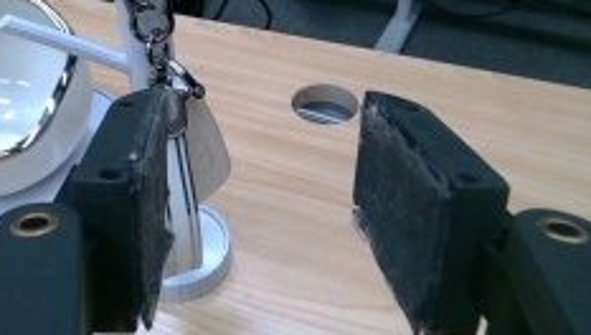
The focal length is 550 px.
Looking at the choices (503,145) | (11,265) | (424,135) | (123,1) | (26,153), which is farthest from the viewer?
(503,145)

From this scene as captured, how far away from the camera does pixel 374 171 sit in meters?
0.10

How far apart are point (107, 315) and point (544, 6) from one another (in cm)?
202.5

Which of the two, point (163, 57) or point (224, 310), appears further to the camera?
point (224, 310)

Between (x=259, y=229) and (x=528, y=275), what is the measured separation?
269 mm

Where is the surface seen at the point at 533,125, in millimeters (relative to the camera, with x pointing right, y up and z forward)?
(164, 31, 410)

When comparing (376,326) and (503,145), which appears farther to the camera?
(503,145)

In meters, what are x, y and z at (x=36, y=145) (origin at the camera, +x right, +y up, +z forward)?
(-0.141, 0.011, 0.285)

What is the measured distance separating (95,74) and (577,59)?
153.6 cm

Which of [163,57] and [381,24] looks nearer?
[163,57]

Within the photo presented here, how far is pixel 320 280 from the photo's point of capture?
0.31m

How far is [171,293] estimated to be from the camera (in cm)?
28.9

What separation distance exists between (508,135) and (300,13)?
4.851 ft

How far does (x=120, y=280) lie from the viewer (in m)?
0.08

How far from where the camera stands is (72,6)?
1.723 ft

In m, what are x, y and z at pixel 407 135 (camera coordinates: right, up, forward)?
(0.017, 0.005, 0.090)

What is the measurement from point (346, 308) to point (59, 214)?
245mm

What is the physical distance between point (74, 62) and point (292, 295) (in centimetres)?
17.8

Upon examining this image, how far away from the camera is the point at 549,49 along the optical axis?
1664mm

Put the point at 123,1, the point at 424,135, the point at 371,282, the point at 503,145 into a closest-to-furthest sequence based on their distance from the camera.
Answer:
the point at 424,135 < the point at 123,1 < the point at 371,282 < the point at 503,145

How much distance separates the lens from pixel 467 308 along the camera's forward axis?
85 millimetres

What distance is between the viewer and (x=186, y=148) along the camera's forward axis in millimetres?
216

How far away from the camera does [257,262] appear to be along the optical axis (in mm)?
316
